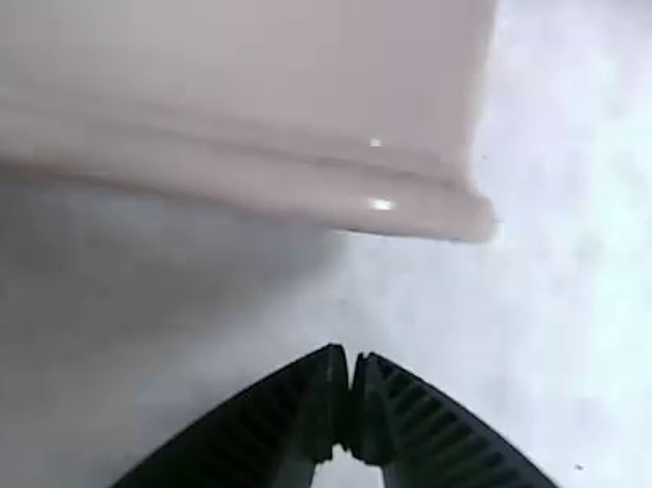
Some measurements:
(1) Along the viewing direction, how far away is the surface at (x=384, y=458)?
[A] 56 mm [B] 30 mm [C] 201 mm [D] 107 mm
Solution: [D] 107 mm
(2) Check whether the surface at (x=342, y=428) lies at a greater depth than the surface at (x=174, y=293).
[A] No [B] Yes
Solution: [A] No
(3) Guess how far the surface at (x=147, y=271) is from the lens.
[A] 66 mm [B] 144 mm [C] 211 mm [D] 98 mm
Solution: [B] 144 mm
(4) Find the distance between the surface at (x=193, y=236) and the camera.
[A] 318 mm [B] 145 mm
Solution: [B] 145 mm
